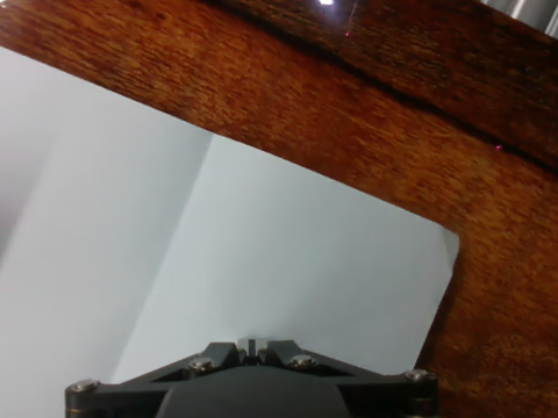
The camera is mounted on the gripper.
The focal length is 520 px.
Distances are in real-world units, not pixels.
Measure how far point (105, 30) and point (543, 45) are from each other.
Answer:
From point (105, 30) to point (543, 45) it is 0.234 m.
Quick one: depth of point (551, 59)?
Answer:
Measured from the camera, point (551, 59) is 0.287 m away.
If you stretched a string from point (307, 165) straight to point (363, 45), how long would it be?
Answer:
Going straight from point (307, 165) to point (363, 45) covers 0.070 m.
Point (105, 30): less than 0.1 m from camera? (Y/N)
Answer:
N
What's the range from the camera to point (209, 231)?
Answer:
Point (209, 231) appears at a camera distance of 0.282 m.
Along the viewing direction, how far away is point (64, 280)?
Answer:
In camera coordinates, point (64, 280) has a depth of 0.279 m.
